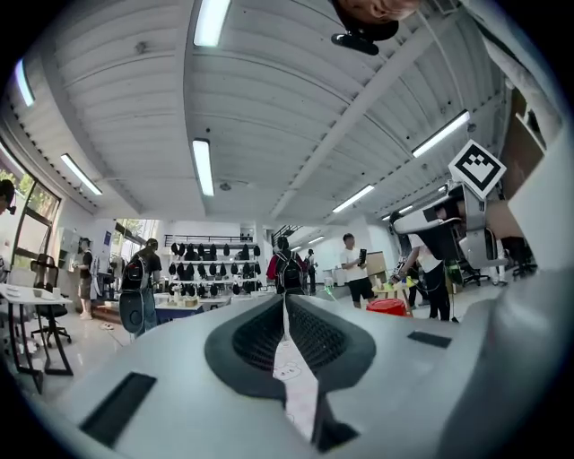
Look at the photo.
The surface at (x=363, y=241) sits 459.4 cm from the camera.
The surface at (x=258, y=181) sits 264.3 cm from the camera.
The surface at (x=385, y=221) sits 514.3 cm from the camera.
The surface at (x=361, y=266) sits 224.8 cm from the camera.
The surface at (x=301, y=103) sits 128.5 cm from the camera.
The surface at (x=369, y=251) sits 439.2 cm from the camera.
